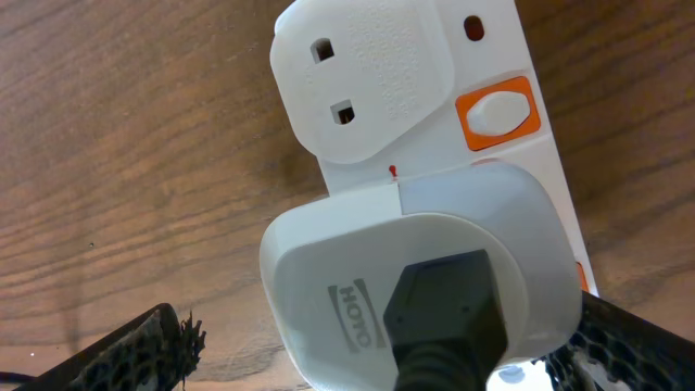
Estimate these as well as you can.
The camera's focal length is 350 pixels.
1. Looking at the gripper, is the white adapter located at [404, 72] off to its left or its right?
Right, judging by the image.
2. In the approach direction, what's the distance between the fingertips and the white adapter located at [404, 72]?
Estimated 26 mm.
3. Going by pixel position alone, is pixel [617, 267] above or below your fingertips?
In the photo, pixel [617, 267] is above the fingertips.
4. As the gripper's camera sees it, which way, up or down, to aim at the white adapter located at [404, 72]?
It has to go up to point at the white adapter located at [404, 72].
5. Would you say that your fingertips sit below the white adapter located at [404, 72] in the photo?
Yes.
